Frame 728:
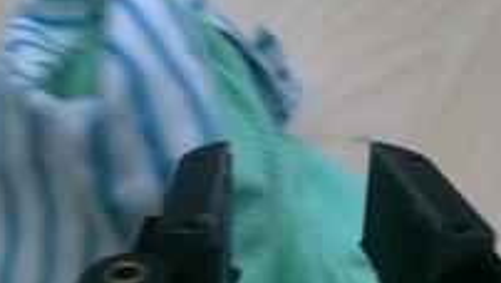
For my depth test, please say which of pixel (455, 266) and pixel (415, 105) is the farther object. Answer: Pixel (415, 105)
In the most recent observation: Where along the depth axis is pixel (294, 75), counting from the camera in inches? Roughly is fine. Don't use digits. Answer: Nine inches
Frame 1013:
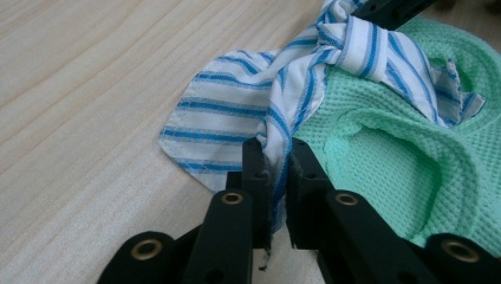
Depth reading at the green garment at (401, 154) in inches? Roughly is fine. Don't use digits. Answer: Five inches
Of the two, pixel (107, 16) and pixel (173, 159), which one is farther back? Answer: Pixel (107, 16)
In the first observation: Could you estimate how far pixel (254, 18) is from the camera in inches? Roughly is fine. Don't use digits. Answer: Ten inches
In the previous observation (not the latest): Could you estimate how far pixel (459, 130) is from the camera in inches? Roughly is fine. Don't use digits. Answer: Nine inches
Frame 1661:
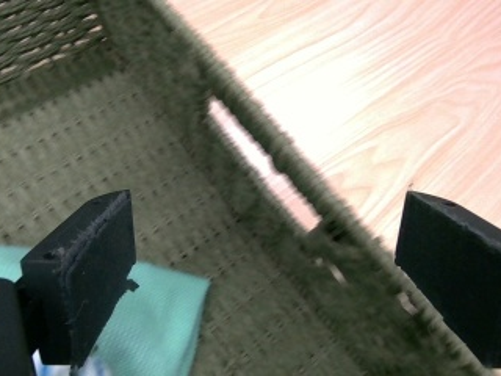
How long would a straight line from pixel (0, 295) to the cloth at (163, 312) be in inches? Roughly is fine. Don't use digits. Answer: Five inches
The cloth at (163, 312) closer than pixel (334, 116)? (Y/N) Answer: Y
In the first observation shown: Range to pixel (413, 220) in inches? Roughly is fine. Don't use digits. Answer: Three inches
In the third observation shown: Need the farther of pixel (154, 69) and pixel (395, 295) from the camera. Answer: Pixel (154, 69)
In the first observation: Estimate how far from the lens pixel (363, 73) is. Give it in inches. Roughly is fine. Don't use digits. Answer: Ten inches
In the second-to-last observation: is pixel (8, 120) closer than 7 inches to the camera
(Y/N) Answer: Y
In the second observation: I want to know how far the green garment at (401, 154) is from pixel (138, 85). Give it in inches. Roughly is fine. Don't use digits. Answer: Five inches
